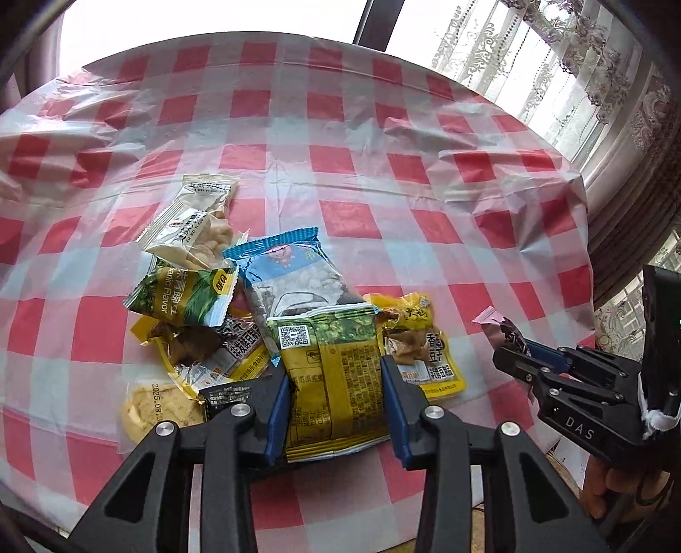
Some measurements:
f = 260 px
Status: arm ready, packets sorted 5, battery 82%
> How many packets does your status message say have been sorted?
5 packets
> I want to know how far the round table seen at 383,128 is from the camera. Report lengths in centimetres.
34.6cm.
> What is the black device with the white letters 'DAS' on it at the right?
A gripper
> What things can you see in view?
Snack packets, a checkered tablecloth, curtains, a window, gripper jaws, another gripper and a hand
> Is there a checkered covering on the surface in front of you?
Yes, the surface has a checkered covering.
